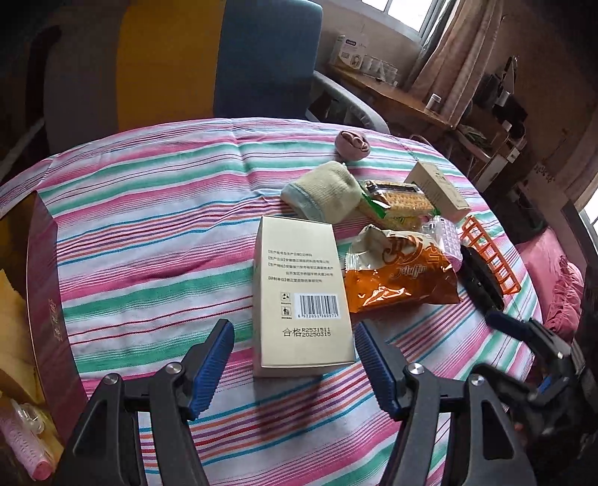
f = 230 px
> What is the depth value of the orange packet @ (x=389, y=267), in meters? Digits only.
0.178
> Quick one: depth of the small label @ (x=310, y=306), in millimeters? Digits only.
122
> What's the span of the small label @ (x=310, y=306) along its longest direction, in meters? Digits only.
0.025
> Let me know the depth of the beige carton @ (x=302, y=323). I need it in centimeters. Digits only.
11.6
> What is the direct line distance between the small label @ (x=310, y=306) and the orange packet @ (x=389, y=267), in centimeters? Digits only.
9.2
